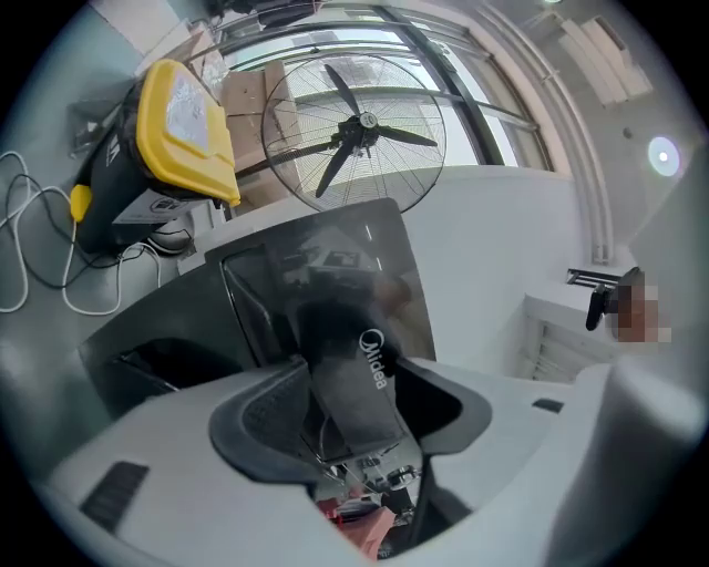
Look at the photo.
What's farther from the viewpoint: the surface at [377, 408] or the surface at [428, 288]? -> The surface at [428, 288]
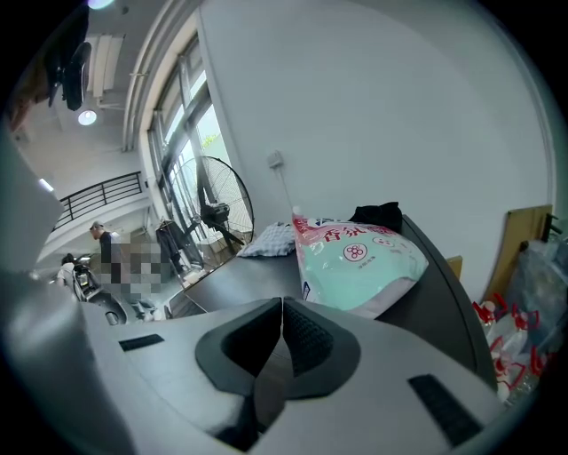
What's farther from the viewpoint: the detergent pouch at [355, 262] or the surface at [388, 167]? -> The surface at [388, 167]
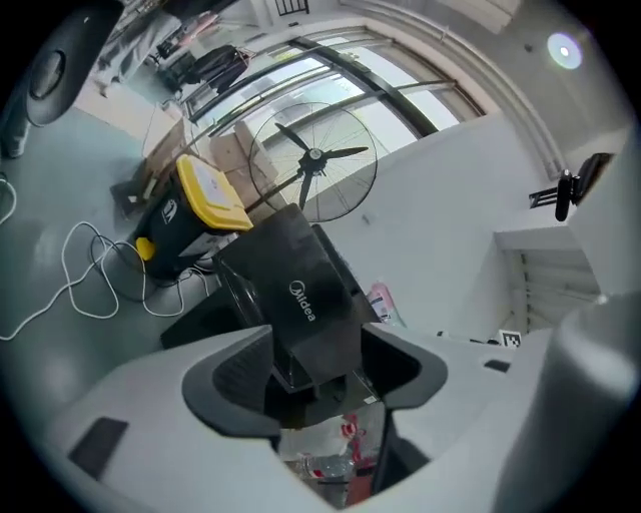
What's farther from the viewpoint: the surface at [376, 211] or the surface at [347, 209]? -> The surface at [376, 211]
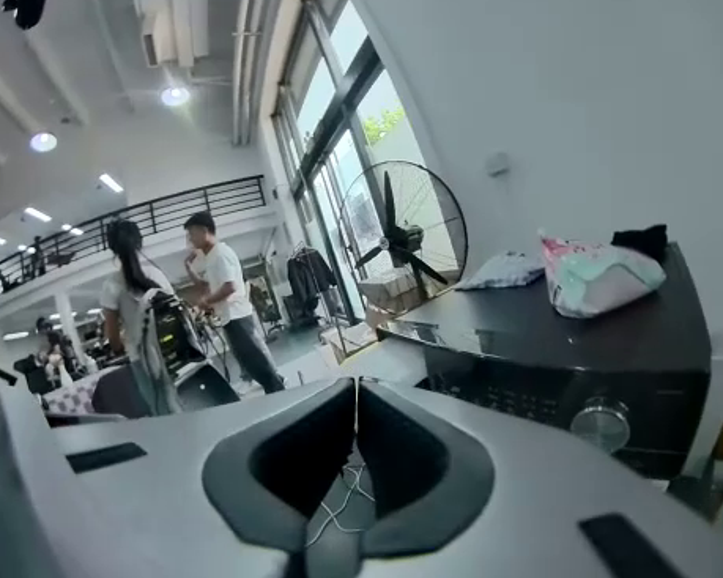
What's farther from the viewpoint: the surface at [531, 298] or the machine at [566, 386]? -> The surface at [531, 298]
